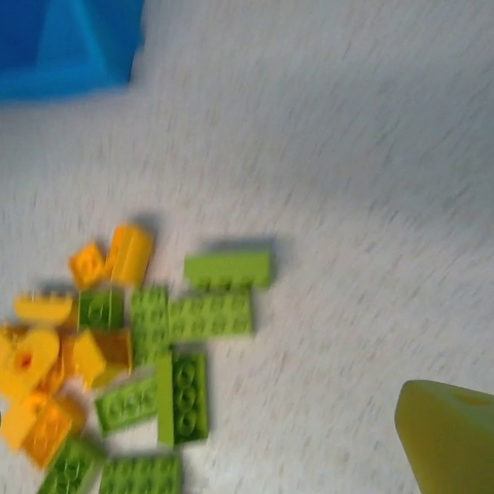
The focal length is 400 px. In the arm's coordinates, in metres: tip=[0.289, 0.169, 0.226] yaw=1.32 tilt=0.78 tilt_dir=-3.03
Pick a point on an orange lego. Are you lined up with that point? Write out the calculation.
Orange lego: pixel (86, 265)
Going straight down, the gripper lands at: (295, 371)
Error right in the image: about -0.176 m
Error up in the image: about 0.091 m
Image right, in the arm's axes = (cos(yaw), sin(yaw)) = (cos(1.32), sin(1.32)) = (0.248, 0.969)
Image up, in the arm's axes = (-sin(yaw), cos(yaw)) = (-0.969, 0.248)
Move = error right * image right + error up * image up = -0.176 * (0.248, 0.969) + 0.091 * (-0.969, 0.248) = (-0.132, -0.148) m
New position = tip + move = (0.289, 0.169) + (-0.132, -0.148) = (0.157, 0.021) m
Distance to move = sqrt((-0.132)^2 + (-0.148)^2) = 0.198 m
Lined up (within 0.02 m)? 0.198 >= 0.02, so no
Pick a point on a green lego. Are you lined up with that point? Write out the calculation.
Green lego: pixel (143, 473)
Going straight down, the gripper lands at: (295, 371)
Error right in the image: about -0.113 m
Error up in the image: about -0.073 m
Image right, in the arm's axes = (cos(yaw), sin(yaw)) = (cos(1.32), sin(1.32)) = (0.248, 0.969)
Image up, in the arm's axes = (-sin(yaw), cos(yaw)) = (-0.969, 0.248)
Move = error right * image right + error up * image up = -0.113 * (0.248, 0.969) + (-0.073) * (-0.969, 0.248) = (0.043, -0.128) m
New position = tip + move = (0.289, 0.169) + (0.043, -0.128) = (0.332, 0.041) m
Distance to move = sqrt(0.043^2 + (-0.128)^2) = 0.135 m
Lined up (within 0.02 m)? 0.135 >= 0.02, so no
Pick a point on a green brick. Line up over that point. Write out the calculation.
Green brick: pixel (128, 406)
Going straight down, the gripper lands at: (295, 371)
Error right in the image: about -0.130 m
Error up in the image: about -0.027 m
Image right, in the arm's axes = (cos(yaw), sin(yaw)) = (cos(1.32), sin(1.32)) = (0.248, 0.969)
Image up, in the arm's axes = (-sin(yaw), cos(yaw)) = (-0.969, 0.248)
Move = error right * image right + error up * image up = -0.130 * (0.248, 0.969) + (-0.027) * (-0.969, 0.248) = (-0.006, -0.133) m
New position = tip + move = (0.289, 0.169) + (-0.006, -0.133) = (0.283, 0.036) m
Distance to move = sqrt((-0.006)^2 + (-0.133)^2) = 0.133 m
Already lined up (within 0.02 m)? 0.133 >= 0.02, so no
